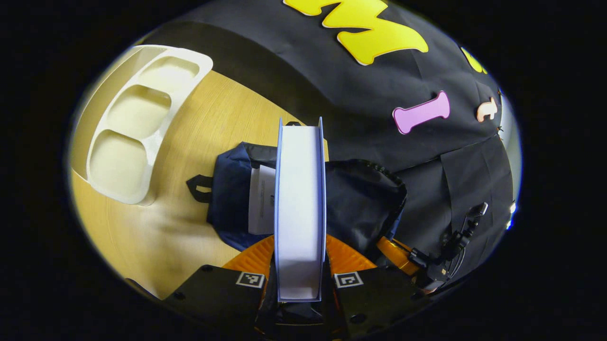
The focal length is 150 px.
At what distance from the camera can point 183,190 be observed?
0.226 m

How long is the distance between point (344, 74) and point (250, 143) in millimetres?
358

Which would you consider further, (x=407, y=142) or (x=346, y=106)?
(x=407, y=142)

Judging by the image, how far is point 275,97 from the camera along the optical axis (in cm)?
45.4

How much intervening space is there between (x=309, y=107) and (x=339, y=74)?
18.9cm

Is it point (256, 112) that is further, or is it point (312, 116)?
point (312, 116)

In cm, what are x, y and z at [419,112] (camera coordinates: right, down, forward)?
(45.5, -26.6, 40.3)

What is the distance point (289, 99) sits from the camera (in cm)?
46.8

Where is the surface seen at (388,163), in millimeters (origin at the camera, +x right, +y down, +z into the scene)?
(463, -56, 716)

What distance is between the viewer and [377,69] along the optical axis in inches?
12.01

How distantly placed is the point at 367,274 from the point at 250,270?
0.241 ft

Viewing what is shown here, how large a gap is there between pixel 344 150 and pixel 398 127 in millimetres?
326

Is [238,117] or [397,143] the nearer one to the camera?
[238,117]

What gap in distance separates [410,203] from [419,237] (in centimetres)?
36.1

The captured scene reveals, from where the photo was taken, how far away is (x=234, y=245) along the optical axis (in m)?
0.272

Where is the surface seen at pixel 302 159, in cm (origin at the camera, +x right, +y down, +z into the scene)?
(0.0, -1.2, 12.4)

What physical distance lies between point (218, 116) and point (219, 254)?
37.6cm

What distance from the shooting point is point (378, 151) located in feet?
2.289

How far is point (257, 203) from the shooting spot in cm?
30.0

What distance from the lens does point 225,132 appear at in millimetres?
333

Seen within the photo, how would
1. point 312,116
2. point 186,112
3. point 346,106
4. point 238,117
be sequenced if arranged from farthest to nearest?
1. point 312,116
2. point 346,106
3. point 238,117
4. point 186,112

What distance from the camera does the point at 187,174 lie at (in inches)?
9.44

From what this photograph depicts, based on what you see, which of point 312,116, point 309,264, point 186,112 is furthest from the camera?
point 312,116
